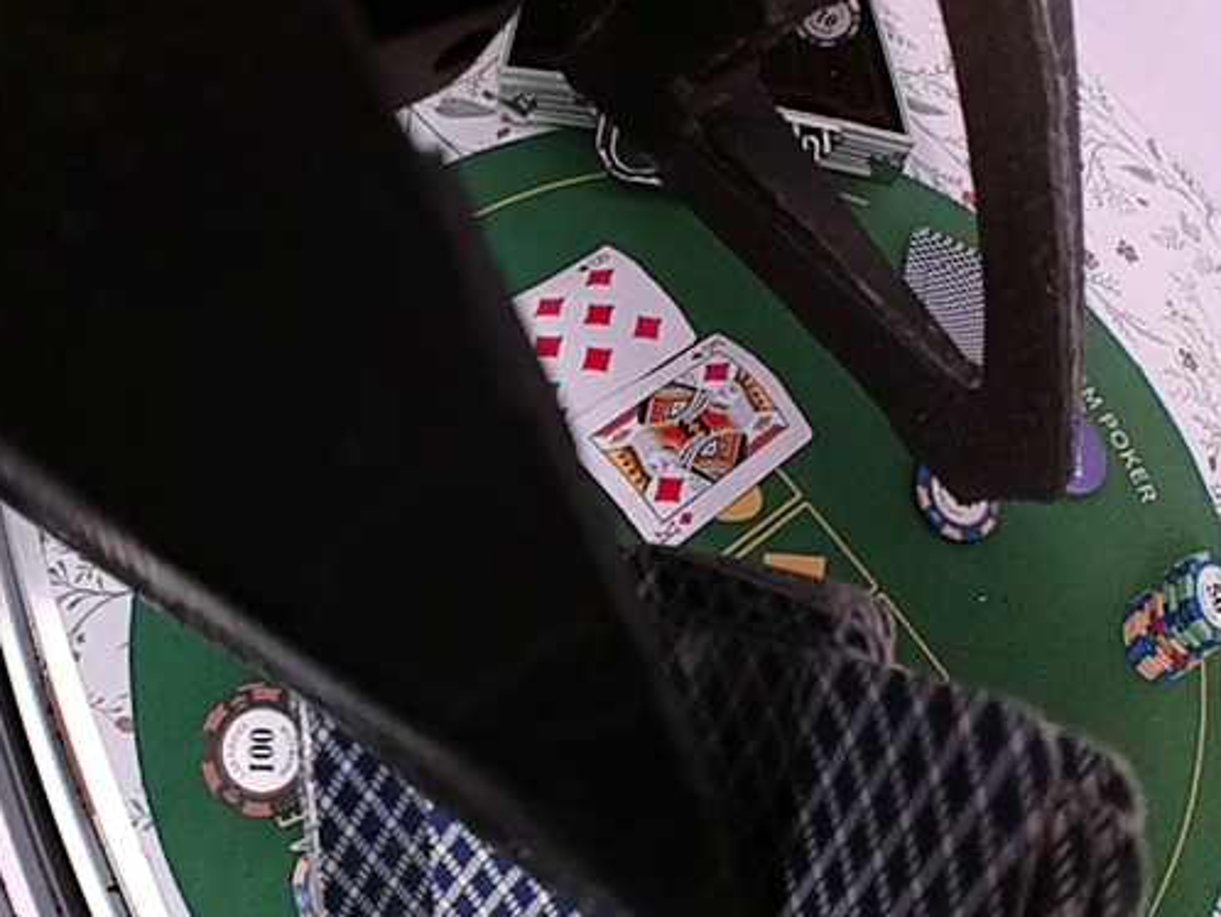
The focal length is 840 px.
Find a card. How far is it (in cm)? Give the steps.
Location: (709, 422)
Edges: (645, 378), (740, 496)
Apparent size = √((740 − 645)² + (496 − 378)²) = 151 px
Actual size ≈ 5.9 cm
Distance = focal length × actual size ÷ apparent size = 840 × 5.9 ÷ 151 = 32.8 cm
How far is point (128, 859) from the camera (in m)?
0.252
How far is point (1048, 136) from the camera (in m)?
0.061
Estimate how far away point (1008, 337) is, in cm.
7.7
